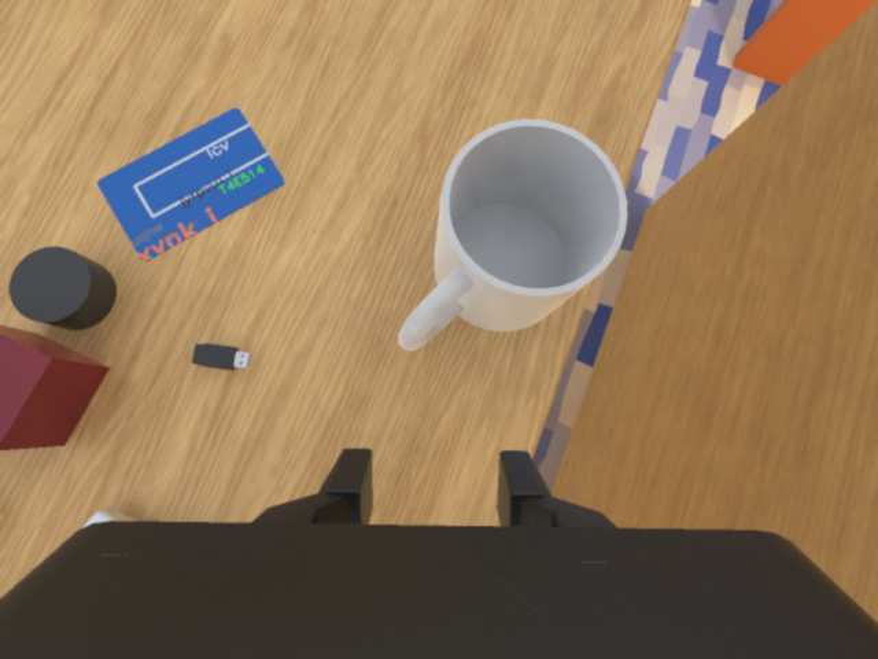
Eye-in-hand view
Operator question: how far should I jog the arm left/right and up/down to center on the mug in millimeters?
You'd go 45 millimeters to the right and 72 millimeters up.

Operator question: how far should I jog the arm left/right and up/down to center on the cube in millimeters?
You'd go 170 millimeters to the left and 7 millimeters up.

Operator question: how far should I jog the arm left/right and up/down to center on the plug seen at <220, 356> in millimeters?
You'd go 109 millimeters to the left and 10 millimeters up.

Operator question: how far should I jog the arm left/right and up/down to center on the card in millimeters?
You'd go 134 millimeters to the left and 95 millimeters up.

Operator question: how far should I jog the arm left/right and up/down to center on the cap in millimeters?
You'd go 178 millimeters to the left and 45 millimeters up.

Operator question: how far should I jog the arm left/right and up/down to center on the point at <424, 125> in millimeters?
You'd go 7 millimeters to the left and 129 millimeters up.

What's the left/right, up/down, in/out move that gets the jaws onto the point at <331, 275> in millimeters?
57 millimeters to the left, 48 millimeters up and 128 millimeters forward to reach the point at <331, 275>.

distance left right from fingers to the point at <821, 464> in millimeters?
Estimate: 316 millimeters to the right.

